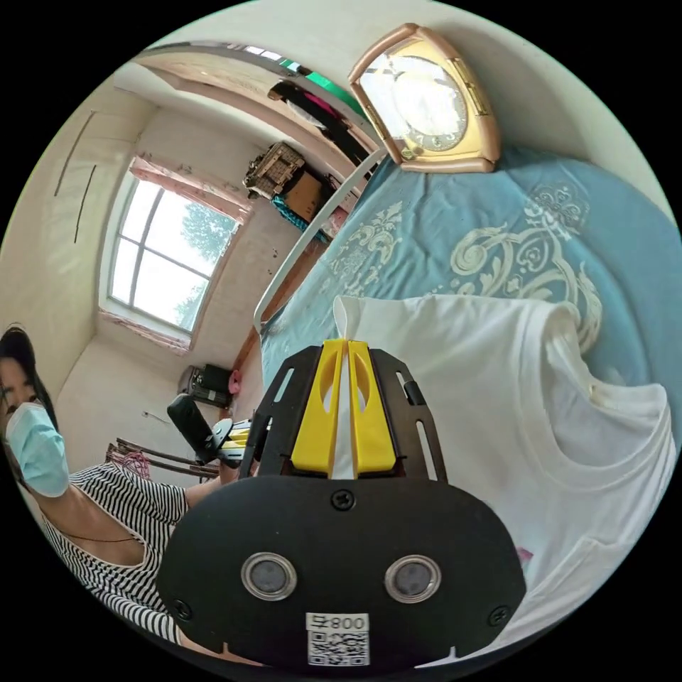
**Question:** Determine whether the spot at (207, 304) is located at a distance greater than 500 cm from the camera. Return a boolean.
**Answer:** False

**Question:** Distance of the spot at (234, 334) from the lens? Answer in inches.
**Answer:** Roughly 138.3 in

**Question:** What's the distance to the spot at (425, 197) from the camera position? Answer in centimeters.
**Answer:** Roughly 38.8 cm

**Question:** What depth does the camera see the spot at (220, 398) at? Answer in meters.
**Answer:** Roughly 3.618 m

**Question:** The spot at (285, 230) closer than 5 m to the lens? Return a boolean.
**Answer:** True

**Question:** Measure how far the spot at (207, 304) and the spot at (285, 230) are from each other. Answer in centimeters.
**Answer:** Roughly 189.1 cm

